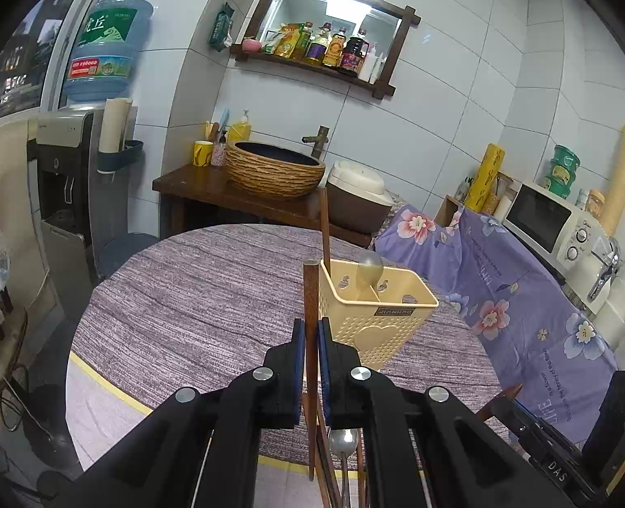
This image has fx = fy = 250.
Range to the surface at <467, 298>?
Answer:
I'd estimate 85.4cm.
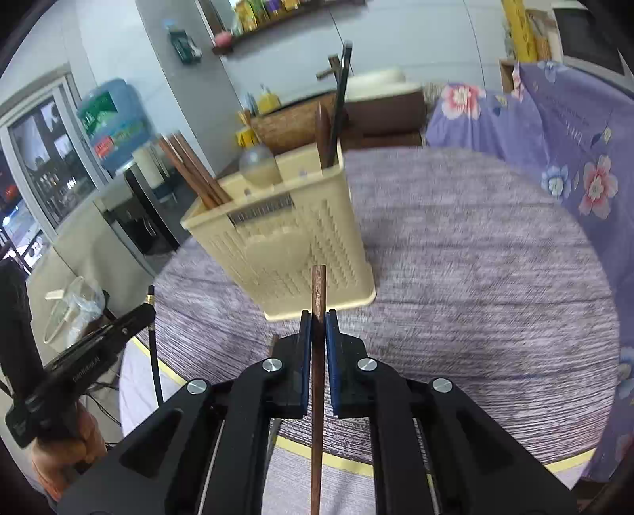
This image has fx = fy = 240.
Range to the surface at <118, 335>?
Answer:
I'd estimate 12.3cm.
